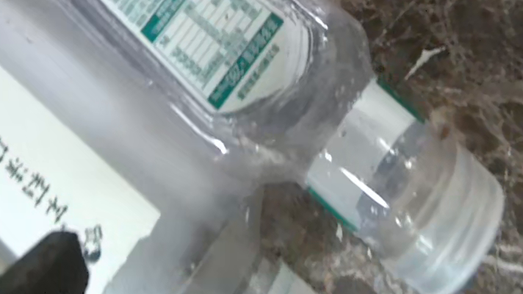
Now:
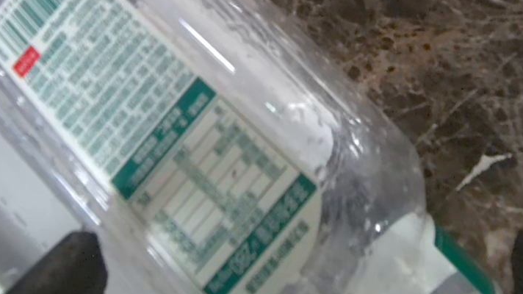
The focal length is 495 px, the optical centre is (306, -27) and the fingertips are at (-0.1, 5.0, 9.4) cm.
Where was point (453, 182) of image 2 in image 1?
[402, 73]
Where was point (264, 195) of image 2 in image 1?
[247, 29]
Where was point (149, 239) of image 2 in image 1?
[168, 67]
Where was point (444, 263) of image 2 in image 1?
[391, 101]
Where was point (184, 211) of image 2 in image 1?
[192, 46]
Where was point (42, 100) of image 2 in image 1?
out of view
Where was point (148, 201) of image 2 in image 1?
[167, 42]
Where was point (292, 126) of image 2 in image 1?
out of view
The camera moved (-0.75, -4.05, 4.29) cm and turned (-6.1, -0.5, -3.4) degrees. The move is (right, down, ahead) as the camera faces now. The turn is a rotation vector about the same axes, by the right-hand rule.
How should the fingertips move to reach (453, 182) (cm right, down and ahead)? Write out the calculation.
In image 1: (402, 73)
Lens distortion: small
Without the rotation = (402, 73) rotated by (6.1, 0.5, 3.4) degrees = (400, 25)
Disparity in y = 25 - 182 = -157 px
Pixels from centre = 25 - (-27) = 52 px
Depth = (focal length * move down - pixels from centre * move ahead) / disparity = (495 * (-4.05) - 52 * 4.29) / (-157) = (-2004.75 - 223.08) / (-157) = -2227.83 / (-157) = 14.2 cm
Right of the camera: about 4.2 cm
Down from the camera: about 5.6 cm
From the fingertips = (right, down, depth) - fingertips = (4.2, 5.6, 14.2) - (-0.1, 5.0, 9.4) = (4.3, 0.6, 4.8) cm
If I closed now, would that point be between the fingertips? no
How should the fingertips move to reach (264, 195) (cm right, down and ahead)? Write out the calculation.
In image 1: (247, 29)
Lens distortion: small
Without the rotation = (247, 29) rotated by (6.1, 0.5, 3.4) degrees = (250, -27)
Disparity in y = -27 - 195 = -222 px
Pixels from centre = -27 - (-27) = 0 px
Depth = (focal length * move down - pixels from centre * move ahead) / disparity = (495 * (-4.05) - 0 * 4.29) / (-222) = (-2004.75 - 0) / (-222) = -2004.75 / (-222) = 9.0 cm
Right of the camera: about -0.8 cm
Down from the camera: about 3.8 cm
From the fingertips = (right, down, depth) - fingertips = (-0.8, 3.8, 9.0) - (-0.1, 5.0, 9.4) = (-0.7, -1.2, -0.4) cm
If I closed now, would that point be between the fingertips? maybe
